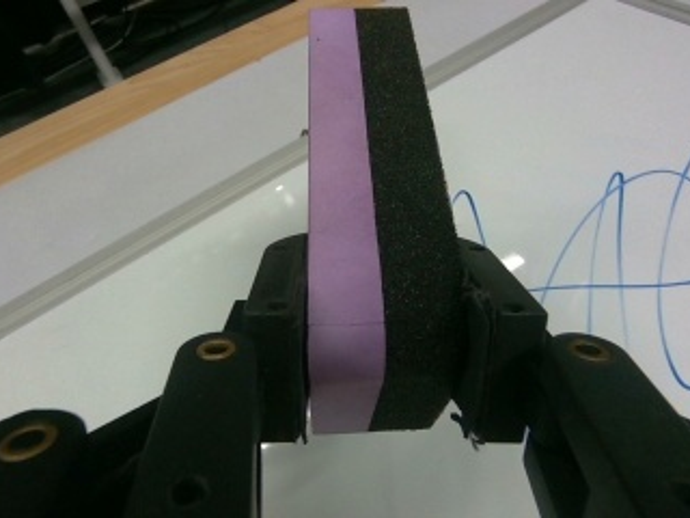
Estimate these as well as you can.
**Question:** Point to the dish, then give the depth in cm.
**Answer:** This photo doesn't show any dish.

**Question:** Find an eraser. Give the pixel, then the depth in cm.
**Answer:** 374,216, 7.9 cm

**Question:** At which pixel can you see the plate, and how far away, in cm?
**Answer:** There isn't a plate in this view.

